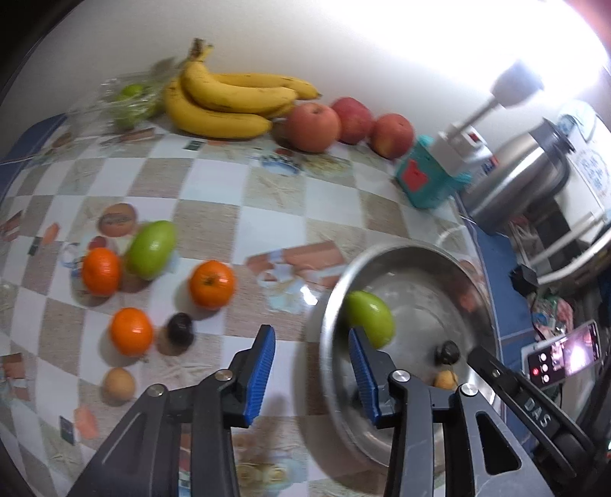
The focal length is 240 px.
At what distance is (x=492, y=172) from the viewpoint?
1.005ft

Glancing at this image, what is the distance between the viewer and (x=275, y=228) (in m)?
0.221

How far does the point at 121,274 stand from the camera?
6.22 inches

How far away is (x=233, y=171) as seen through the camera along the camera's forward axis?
0.771 ft

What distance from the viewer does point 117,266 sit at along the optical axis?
0.141 m

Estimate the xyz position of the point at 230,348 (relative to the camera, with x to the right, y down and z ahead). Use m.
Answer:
(-0.061, 0.061, 0.167)

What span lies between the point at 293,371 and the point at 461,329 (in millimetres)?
212

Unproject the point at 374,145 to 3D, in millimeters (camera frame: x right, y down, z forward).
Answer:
(106, -201, 335)

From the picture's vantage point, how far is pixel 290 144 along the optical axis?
0.288 m

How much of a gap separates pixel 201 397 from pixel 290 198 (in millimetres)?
215

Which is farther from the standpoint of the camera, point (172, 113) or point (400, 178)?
point (400, 178)

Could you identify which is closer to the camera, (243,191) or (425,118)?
(243,191)

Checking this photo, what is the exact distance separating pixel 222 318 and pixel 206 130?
230mm

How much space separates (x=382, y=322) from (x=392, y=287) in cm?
6.7

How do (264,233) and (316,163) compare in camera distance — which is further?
(316,163)

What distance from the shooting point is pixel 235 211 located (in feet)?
0.705

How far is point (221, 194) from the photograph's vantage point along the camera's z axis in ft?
0.715

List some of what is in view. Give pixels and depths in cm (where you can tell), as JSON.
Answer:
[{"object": "dark plum", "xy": [180, 327], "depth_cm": 14.2}, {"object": "tan fruit", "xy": [119, 383]}, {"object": "green mango", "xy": [151, 249], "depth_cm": 14.7}]
